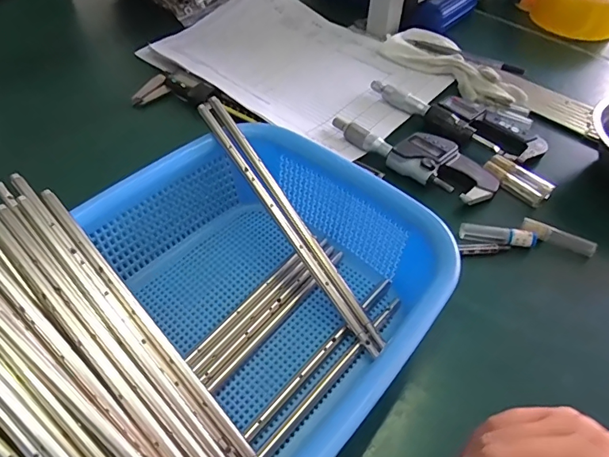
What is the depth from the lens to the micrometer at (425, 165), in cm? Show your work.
Opposite edges: (334, 118), (498, 189)
Physical size across the line of sight ≈ 16.8 cm
Size in the image = √((498 - 334)² + (189 - 118)²) = 179 px
Focal length ≈ 460 px
Distance from the camera = focal length · physical size / size in the image = 460 · 16.8 / 179 = 43.2 cm
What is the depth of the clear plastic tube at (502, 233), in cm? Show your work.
Opposite edges: (458, 231), (537, 240)
Physical size across the line of sight ≈ 6.4 cm
Size in the image = √((537 - 458)² + (240 - 231)²) = 80 px
Distance from the camera = focal length · physical size / size in the image = 460 · 6.4 / 80 = 36.8 cm
